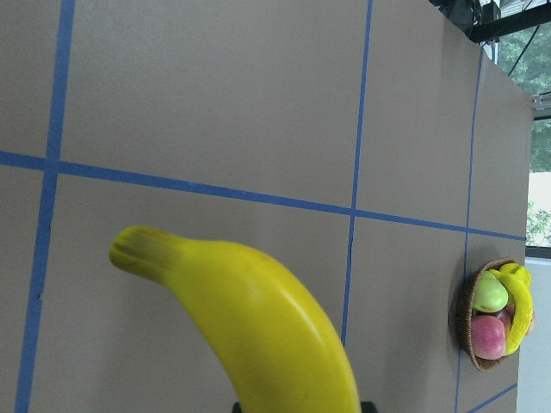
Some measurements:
- Compute the depth of the spot at x=320, y=99 in camera coordinates.
- Roughly 21 in.
- Which one is more distant from the lens: the spot at x=357, y=62 or the spot at x=126, y=372?
- The more distant is the spot at x=357, y=62.
- For this image, determine the depth of the spot at x=137, y=213.
- I'd say 14 in.
- What depth does the camera see the spot at x=185, y=32 at?
- The spot at x=185, y=32 sits about 15 in away.
- how far between the spot at x=132, y=349 and the spot at x=185, y=32
- They're about 12 in apart.
- depth of the spot at x=132, y=349
- Maybe 14 in.
- In this image, is the spot at x=310, y=36 over 29 in away from the camera?
- No
